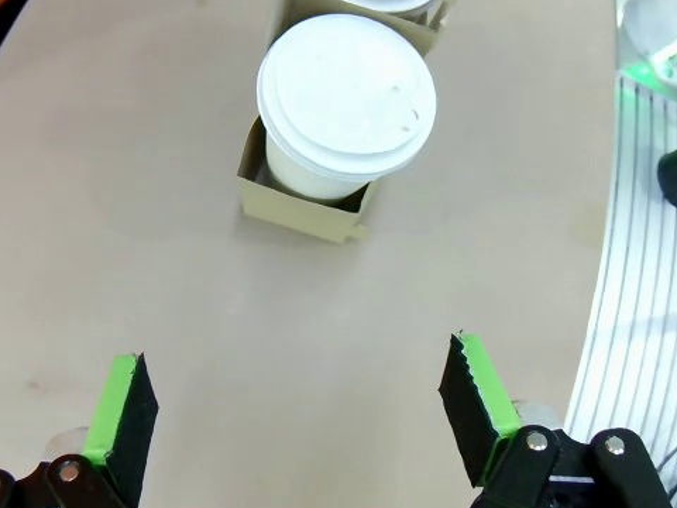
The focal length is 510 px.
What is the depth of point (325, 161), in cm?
23.4
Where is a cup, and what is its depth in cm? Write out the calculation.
Location: (344, 91)
Opposite edges: (263, 120), (434, 89)
Apparent size = √((434 - 263)² + (120 - 89)²) = 174 px
Actual size ≈ 8.5 cm
Depth = focal length · actual size / apparent size = 510 · 8.5 / 174 = 24.9 cm
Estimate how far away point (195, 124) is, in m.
0.429
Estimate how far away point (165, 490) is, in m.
0.360
